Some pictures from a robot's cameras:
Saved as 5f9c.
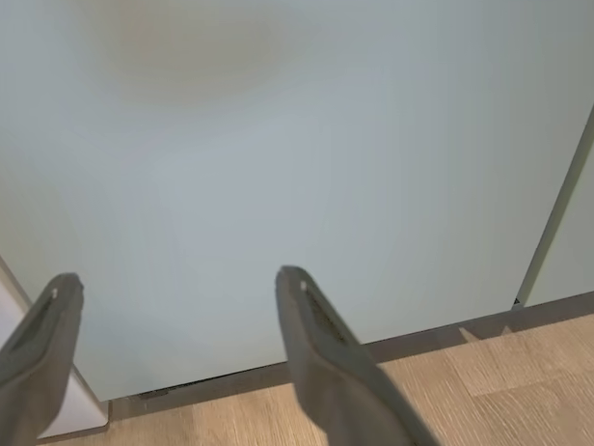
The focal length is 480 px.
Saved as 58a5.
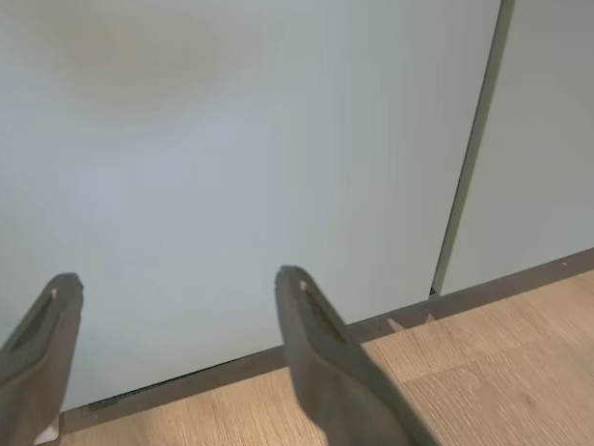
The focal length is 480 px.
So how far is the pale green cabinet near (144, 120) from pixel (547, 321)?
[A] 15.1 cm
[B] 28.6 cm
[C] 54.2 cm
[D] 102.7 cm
C

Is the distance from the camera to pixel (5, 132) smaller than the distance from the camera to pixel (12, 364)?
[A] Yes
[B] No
B

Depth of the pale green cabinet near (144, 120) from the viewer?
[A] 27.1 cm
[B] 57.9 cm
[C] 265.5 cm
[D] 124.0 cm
A

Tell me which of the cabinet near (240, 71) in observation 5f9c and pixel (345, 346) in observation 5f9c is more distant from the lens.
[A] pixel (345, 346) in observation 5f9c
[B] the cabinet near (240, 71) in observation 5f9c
B

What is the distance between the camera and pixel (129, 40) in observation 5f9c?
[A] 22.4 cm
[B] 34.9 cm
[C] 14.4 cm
A

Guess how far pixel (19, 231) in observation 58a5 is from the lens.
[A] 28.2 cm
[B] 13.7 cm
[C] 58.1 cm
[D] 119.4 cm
A

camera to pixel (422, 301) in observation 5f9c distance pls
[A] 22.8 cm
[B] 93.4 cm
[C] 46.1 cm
C

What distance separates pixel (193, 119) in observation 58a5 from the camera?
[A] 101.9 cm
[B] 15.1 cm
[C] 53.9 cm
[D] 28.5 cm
D

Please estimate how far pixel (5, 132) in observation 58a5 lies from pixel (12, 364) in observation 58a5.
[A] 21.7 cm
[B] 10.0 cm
A

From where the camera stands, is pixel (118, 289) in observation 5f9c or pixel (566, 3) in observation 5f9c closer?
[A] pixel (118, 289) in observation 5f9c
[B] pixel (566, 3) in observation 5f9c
B

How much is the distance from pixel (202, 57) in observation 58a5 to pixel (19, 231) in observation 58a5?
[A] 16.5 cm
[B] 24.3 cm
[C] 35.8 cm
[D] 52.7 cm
A

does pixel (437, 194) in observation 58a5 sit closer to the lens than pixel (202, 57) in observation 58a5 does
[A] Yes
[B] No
B

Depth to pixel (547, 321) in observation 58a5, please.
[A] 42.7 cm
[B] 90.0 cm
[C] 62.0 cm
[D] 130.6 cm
C

